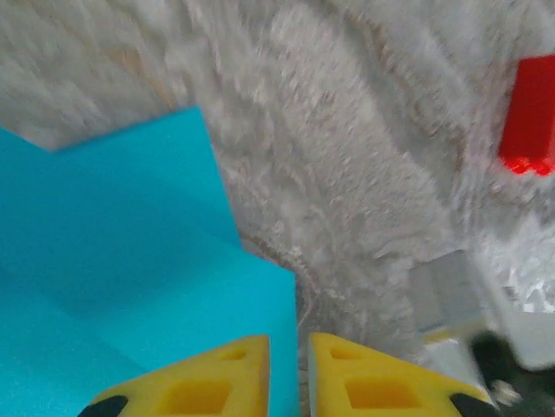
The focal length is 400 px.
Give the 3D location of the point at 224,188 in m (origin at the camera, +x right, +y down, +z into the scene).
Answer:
(-0.019, -0.007, 0.145)

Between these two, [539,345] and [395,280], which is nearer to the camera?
[539,345]

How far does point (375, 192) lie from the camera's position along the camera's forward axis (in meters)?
0.201

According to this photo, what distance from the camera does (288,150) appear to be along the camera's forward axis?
0.162m

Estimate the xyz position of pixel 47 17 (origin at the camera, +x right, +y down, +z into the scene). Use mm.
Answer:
(-61, -50, 104)

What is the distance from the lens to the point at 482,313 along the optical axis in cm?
11.7

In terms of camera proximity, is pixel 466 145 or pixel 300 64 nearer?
pixel 300 64

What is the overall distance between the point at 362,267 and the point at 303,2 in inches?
4.91

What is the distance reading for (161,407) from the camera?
63mm

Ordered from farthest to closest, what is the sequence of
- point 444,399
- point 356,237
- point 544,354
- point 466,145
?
point 466,145
point 356,237
point 544,354
point 444,399

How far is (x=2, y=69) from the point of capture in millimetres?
100

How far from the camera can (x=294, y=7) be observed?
155mm

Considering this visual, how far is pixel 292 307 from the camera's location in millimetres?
167

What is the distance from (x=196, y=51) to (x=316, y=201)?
0.079 m

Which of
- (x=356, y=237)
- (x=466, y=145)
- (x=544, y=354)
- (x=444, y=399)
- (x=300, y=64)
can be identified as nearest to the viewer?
(x=444, y=399)

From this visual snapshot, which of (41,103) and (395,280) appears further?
(395,280)

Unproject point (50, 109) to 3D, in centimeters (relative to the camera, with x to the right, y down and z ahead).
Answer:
(-6.1, -2.7, 10.7)

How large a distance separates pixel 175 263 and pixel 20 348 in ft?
0.148

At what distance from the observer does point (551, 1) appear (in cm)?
31.7

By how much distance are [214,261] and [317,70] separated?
0.295 feet

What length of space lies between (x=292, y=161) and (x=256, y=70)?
0.126 ft

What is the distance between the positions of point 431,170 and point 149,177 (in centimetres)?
17.0

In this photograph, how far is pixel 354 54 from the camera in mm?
180
